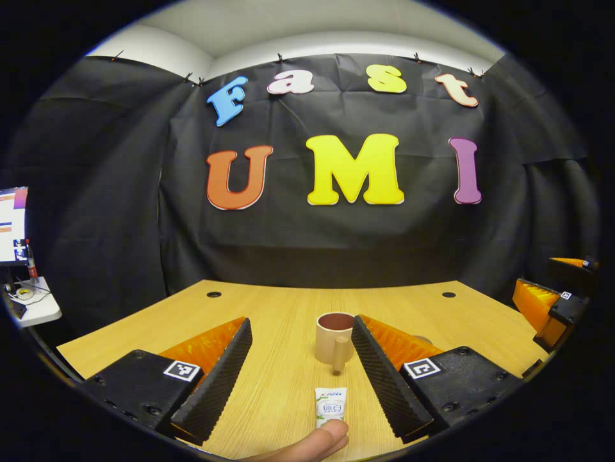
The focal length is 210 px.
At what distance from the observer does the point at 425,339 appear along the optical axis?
318mm

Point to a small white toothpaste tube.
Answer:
[330, 404]

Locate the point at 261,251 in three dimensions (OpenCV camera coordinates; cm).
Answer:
(-16.4, 8.3, 70.8)

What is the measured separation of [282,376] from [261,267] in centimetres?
49.8

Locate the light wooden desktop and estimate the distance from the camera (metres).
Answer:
(280,321), 0.448 metres

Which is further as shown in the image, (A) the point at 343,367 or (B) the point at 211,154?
(B) the point at 211,154

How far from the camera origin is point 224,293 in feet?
1.978

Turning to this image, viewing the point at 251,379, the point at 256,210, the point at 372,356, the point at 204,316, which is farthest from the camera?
the point at 256,210

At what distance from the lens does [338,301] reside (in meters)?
0.571

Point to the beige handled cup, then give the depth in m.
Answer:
(334, 338), 0.266 m

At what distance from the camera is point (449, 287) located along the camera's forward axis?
1.956ft

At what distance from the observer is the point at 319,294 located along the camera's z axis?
638 millimetres

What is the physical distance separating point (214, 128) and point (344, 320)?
38.04 inches

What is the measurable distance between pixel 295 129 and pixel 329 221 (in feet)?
1.389

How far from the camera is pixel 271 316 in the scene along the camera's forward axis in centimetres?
47.4

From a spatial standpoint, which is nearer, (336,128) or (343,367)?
(343,367)

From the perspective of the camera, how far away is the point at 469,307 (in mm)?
419

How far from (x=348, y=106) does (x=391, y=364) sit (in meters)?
0.861

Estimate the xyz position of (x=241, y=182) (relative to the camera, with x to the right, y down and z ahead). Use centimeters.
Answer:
(-24.9, -20.8, 72.4)

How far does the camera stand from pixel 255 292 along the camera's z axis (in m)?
0.632
